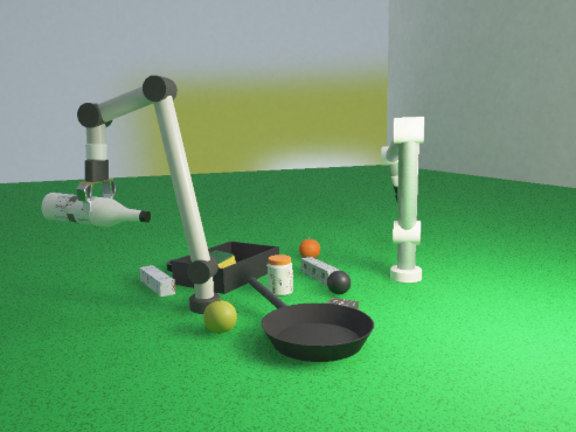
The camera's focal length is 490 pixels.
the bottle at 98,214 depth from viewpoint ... 1.22m
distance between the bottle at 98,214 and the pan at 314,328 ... 0.62m
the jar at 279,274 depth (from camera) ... 1.33m
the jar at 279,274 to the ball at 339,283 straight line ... 0.16m
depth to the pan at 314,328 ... 1.11m
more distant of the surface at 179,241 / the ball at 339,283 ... the surface at 179,241
